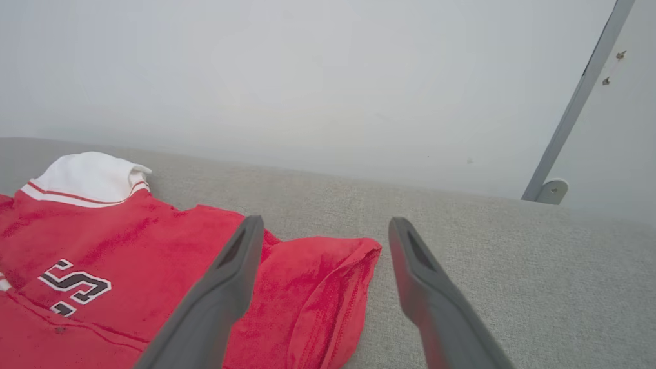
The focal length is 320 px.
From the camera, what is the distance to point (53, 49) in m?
0.51

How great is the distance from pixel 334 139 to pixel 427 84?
0.546 ft

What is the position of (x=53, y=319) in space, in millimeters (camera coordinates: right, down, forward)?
(-202, 100, 228)

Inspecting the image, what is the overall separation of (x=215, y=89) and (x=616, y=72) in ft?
2.05

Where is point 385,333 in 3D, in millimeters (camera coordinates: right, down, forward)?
(42, 109, 240)

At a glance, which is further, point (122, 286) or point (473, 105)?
point (473, 105)

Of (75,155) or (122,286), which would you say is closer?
(122,286)

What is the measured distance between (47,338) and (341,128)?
42.2 centimetres

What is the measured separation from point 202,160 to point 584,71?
1.707 feet

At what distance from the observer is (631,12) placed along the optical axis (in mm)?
416

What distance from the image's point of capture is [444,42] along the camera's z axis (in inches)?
16.38

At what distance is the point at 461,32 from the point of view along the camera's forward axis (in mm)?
405

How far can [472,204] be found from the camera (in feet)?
1.18

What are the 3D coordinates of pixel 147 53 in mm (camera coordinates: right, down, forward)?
(-287, -208, 488)

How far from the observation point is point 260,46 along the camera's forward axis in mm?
456

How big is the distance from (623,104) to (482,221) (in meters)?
0.39

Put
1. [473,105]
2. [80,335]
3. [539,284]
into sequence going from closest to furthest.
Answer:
1. [80,335]
2. [539,284]
3. [473,105]

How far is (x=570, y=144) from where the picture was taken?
0.55 meters

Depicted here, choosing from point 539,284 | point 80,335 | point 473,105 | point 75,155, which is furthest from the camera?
point 473,105

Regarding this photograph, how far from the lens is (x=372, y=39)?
0.43m

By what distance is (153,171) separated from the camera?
1.302 feet

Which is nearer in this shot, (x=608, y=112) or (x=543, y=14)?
(x=543, y=14)

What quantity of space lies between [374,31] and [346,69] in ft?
0.21
